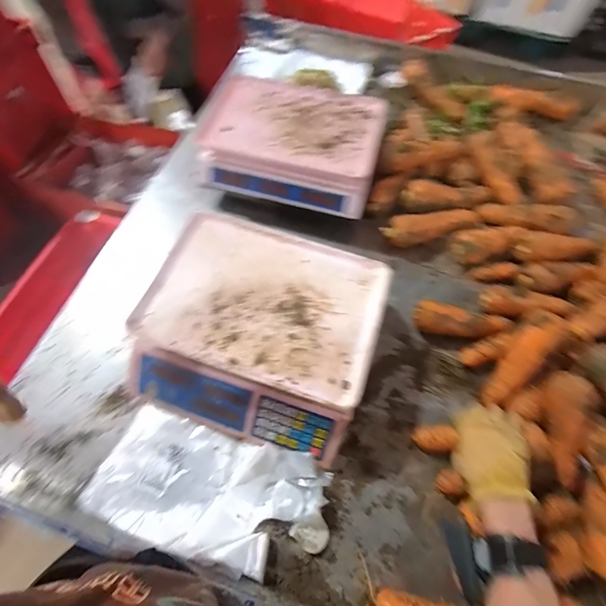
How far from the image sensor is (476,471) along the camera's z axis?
0.40 meters

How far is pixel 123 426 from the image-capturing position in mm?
528

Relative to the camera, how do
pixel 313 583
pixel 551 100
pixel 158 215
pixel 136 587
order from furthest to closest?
pixel 551 100
pixel 158 215
pixel 313 583
pixel 136 587

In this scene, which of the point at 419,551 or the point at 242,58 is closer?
the point at 419,551

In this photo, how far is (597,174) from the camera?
0.79 m

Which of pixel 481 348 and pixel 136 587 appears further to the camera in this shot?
pixel 481 348

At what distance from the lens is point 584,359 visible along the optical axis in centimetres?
51.8

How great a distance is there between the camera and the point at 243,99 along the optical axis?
2.383 ft

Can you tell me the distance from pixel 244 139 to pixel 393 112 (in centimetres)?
51.9

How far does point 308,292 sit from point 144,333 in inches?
9.44

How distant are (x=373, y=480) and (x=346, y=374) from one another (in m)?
0.18

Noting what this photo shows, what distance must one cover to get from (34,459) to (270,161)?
0.63 meters

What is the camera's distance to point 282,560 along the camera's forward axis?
1.479 ft

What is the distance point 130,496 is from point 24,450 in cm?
19.5

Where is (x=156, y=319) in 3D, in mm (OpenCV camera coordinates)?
(-209, 23, 472)

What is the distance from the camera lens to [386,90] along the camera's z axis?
93.7cm

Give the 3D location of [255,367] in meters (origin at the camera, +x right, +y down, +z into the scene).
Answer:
(-0.064, 0.087, 0.444)

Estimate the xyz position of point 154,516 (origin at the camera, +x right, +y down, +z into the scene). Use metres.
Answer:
(-0.207, 0.297, 0.459)

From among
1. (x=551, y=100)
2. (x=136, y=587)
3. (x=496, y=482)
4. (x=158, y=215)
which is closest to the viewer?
(x=136, y=587)

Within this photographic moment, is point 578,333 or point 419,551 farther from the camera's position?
point 578,333

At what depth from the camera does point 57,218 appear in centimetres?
136.7

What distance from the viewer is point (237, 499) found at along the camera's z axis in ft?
1.57

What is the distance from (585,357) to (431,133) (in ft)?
1.89
